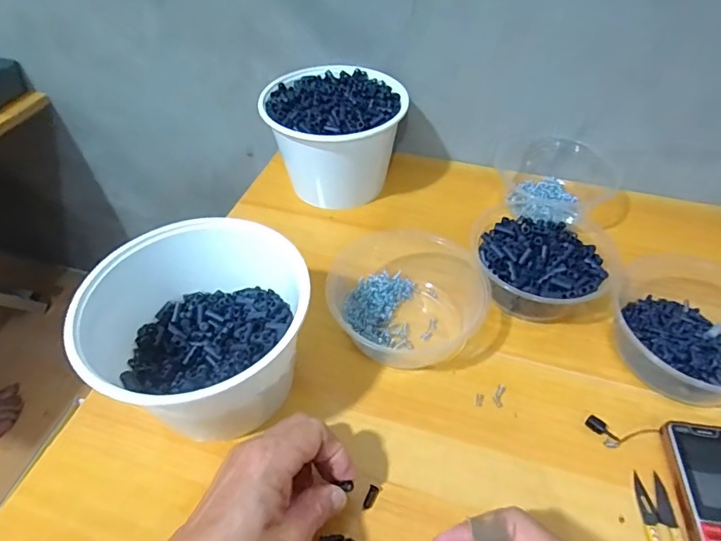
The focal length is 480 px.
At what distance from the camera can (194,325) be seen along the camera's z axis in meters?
0.424

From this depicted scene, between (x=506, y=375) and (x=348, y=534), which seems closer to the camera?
(x=348, y=534)

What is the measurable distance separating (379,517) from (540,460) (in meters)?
0.135

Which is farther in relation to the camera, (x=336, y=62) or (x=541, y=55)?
(x=336, y=62)

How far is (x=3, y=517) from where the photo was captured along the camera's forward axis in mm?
354

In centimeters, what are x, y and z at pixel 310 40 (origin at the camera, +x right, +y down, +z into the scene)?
(-6.4, -29.6, 61.7)

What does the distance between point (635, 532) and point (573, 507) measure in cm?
4.2

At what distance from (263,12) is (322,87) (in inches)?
5.73

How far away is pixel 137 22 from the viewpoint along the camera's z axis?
0.649m

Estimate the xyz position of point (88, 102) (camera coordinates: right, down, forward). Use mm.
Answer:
(-438, -270, 774)

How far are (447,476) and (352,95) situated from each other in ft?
1.378

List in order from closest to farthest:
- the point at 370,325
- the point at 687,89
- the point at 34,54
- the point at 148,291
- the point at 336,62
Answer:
the point at 148,291 → the point at 370,325 → the point at 687,89 → the point at 336,62 → the point at 34,54

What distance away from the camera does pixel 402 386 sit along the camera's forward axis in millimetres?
426

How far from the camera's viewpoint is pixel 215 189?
2.777 ft

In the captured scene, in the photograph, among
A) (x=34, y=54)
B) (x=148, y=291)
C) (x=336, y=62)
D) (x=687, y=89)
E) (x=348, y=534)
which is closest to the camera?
(x=348, y=534)

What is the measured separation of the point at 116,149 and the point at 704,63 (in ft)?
2.844

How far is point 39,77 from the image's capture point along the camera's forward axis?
30.22 inches

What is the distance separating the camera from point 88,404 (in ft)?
1.362

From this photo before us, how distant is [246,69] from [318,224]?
0.254 metres

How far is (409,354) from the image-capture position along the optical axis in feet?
1.454

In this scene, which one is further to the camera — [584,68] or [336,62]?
[336,62]

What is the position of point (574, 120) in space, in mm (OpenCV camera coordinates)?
(261, -182, 584)

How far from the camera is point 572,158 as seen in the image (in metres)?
0.611
